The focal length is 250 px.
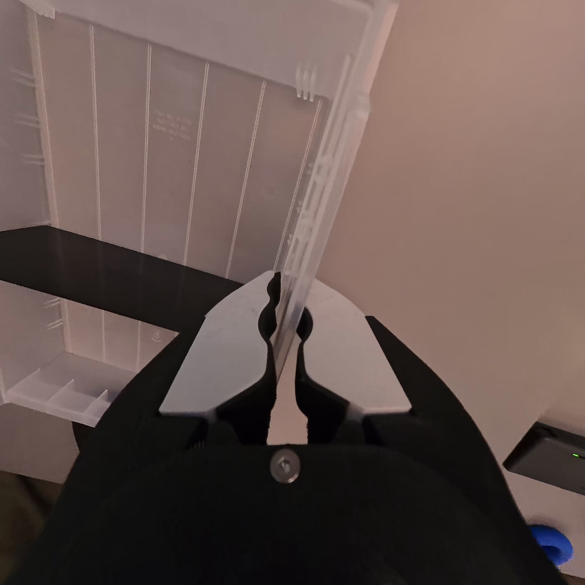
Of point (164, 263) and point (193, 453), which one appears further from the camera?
point (164, 263)

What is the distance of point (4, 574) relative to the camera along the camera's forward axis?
13.61 inches

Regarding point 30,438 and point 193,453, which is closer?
point 193,453

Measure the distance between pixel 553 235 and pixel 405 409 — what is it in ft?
0.608

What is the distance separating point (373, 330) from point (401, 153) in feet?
0.408

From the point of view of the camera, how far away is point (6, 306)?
0.589 ft

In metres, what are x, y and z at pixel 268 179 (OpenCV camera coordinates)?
(-0.015, -0.075, 0.167)

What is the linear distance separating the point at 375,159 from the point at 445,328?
0.449 feet

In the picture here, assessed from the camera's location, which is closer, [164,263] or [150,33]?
[150,33]

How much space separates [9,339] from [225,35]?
0.255 metres

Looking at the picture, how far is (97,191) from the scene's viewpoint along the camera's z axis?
0.180 metres

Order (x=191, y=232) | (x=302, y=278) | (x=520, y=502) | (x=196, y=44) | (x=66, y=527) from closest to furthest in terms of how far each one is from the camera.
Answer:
(x=66, y=527), (x=302, y=278), (x=196, y=44), (x=191, y=232), (x=520, y=502)

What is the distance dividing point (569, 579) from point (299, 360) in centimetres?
310.5

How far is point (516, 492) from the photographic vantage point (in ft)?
1.002

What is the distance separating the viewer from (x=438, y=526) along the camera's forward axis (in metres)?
0.043

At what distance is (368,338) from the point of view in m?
0.087

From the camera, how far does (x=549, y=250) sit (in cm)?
16.9

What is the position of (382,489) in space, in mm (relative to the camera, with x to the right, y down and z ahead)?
(17, 37, 48)

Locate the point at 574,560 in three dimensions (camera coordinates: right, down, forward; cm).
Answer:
(38.1, 36.0, 35.0)

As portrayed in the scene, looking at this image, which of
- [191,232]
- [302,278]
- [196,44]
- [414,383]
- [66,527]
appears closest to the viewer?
[66,527]

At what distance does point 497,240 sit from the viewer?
170 millimetres

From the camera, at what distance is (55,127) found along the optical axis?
0.166m

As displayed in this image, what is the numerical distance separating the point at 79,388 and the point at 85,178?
7.01 inches
